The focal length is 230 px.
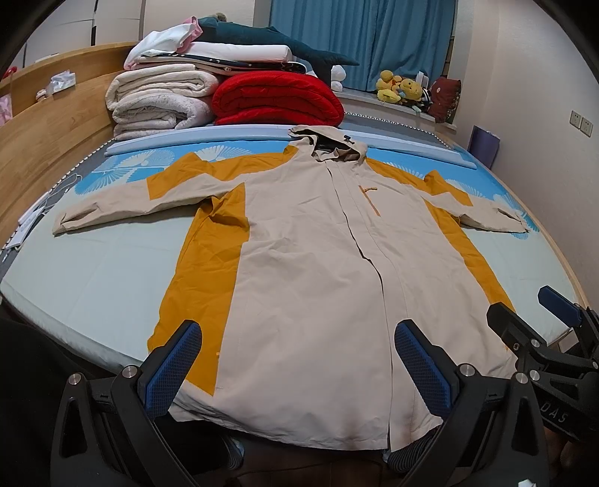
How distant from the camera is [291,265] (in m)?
0.338

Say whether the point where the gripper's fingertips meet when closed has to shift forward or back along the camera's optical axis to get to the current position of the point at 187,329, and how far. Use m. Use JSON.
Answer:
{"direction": "back", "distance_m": 0.037}

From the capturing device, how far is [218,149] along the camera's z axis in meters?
0.695

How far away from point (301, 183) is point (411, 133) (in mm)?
1143

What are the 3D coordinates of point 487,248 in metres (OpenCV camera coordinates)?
(0.484, -0.015, 0.444)

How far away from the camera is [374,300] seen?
294 mm

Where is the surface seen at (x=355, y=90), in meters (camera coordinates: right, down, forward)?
(0.482, -1.396, 1.555)

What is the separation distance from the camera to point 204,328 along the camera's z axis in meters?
0.255

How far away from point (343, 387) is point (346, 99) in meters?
1.521

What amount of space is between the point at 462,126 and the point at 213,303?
183.7 centimetres

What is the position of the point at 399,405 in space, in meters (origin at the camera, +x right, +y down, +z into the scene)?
(0.120, 0.180, 0.214)

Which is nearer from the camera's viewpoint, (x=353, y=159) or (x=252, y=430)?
(x=252, y=430)

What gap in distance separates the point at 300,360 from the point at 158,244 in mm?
318

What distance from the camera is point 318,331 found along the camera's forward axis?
0.268m

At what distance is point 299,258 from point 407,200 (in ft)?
1.217

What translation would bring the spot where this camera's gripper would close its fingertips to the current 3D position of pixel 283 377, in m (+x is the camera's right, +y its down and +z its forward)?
(-0.016, 0.101, 0.099)

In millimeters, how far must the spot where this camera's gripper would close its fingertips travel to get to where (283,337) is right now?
148

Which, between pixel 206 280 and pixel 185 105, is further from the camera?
pixel 185 105

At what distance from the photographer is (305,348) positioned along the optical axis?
9.97 inches

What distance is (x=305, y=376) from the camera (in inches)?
9.12

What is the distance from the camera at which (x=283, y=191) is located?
0.491 m

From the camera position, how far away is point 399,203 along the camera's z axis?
0.519 meters

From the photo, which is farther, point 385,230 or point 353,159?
point 353,159

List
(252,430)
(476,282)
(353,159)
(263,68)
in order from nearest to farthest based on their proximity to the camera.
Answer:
(252,430) < (476,282) < (353,159) < (263,68)

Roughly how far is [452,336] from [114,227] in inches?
26.27

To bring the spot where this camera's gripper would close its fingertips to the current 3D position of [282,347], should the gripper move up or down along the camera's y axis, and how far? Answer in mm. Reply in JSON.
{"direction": "down", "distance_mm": 73}

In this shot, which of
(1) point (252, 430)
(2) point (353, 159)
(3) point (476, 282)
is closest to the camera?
(1) point (252, 430)
